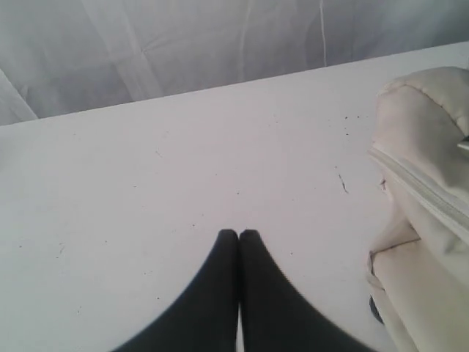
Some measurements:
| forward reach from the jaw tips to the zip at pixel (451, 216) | 6.5 centimeters |
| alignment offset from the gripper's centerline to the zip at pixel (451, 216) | right by 11.1 centimeters and down by 2.2 centimeters |
